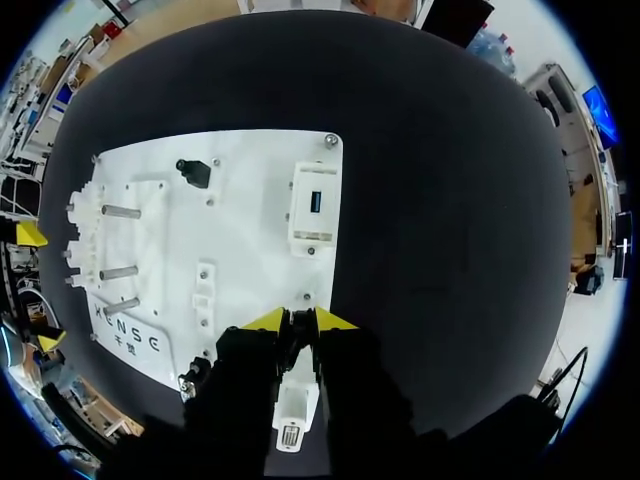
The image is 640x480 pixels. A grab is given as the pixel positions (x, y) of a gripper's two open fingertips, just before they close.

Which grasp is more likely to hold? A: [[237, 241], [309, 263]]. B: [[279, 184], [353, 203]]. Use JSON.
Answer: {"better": "B", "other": "slips"}

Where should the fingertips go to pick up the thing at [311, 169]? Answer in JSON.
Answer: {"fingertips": [[277, 204], [354, 207]]}

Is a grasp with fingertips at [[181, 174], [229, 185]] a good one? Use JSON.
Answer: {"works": true}

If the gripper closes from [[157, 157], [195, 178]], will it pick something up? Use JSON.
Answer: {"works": false, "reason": "finger_hits_object"}

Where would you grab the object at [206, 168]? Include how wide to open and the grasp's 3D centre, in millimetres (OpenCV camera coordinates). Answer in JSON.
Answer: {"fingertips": [[193, 223], [220, 137]], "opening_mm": 64, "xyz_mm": [-70, -38, 129]}

